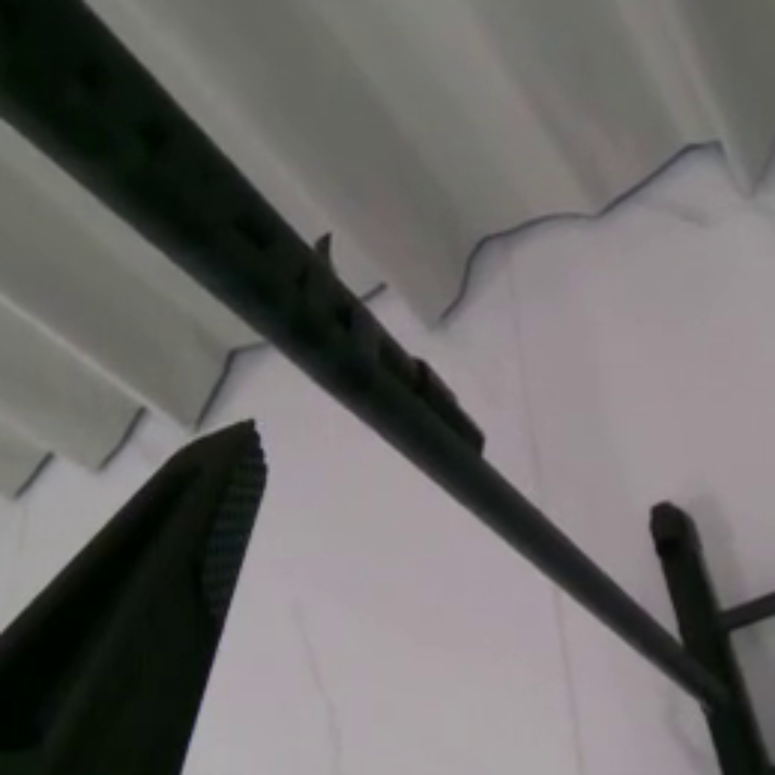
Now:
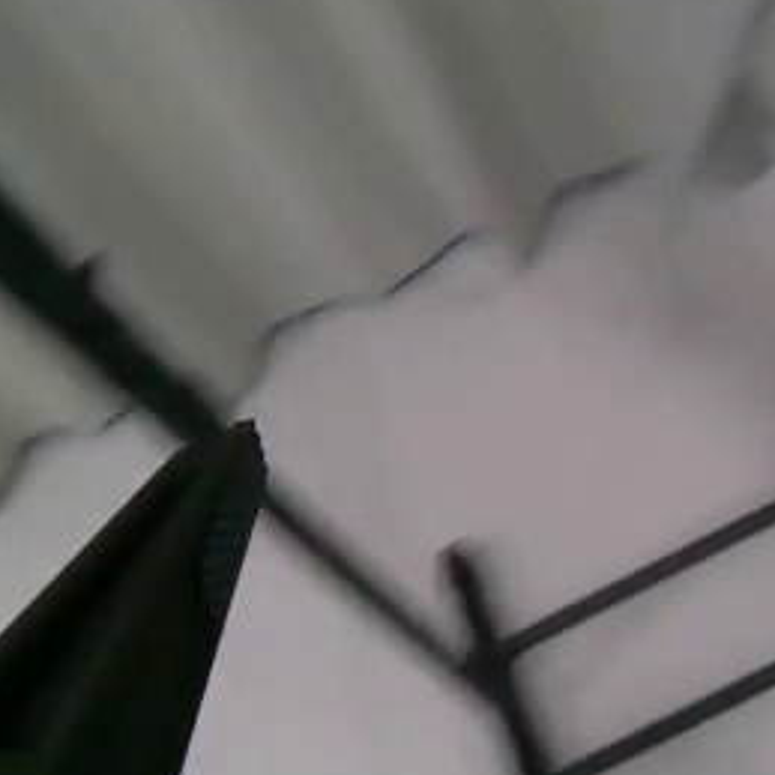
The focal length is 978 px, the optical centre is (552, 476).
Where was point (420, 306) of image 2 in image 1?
[639, 228]
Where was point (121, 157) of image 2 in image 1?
[336, 64]
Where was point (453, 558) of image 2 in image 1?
[666, 517]
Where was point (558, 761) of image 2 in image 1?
[769, 759]
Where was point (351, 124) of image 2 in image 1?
[579, 24]
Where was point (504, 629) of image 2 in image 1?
[720, 603]
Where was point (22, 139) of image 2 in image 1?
[239, 47]
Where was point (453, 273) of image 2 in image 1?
[677, 191]
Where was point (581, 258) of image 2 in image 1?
out of view
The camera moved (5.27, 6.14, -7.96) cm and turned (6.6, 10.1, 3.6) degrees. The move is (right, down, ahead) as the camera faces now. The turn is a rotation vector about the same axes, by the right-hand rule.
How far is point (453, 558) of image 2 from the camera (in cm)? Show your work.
Match in image 1: (666, 517)
Lens distortion: small
With the camera's turn undone = (666, 517) rotated by (-6.6, -10.1, -3.6) degrees = (499, 629)
Shift in y = 629 - 558 = 71 px
Pixels from centre = 629 - 476 = 153 px
Depth = (focal length * move down - pixels from centre * move ahead) / shift = (978 * 6.14 - 153 * (-7.96)) / 71 = (6004.92 - (-1217.88)) / 71 = 7222.8 / 71 = 101.7 cm
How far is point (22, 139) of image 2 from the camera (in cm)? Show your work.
Match in image 1: (239, 47)
Lens distortion: small
With the camera's turn undone = (239, 47) rotated by (-6.6, -10.1, -3.6) degrees = (29, 175)
Shift in y = 175 - 139 = 36 px
Pixels from centre = 175 - 476 = -301 px
Depth = (focal length * move down - pixels from centre * move ahead) / shift = (978 * 6.14 - (-301) * (-7.96)) / 36 = (6004.92 - 2395.96) / 36 = 3608.96 / 36 = 100.2 cm
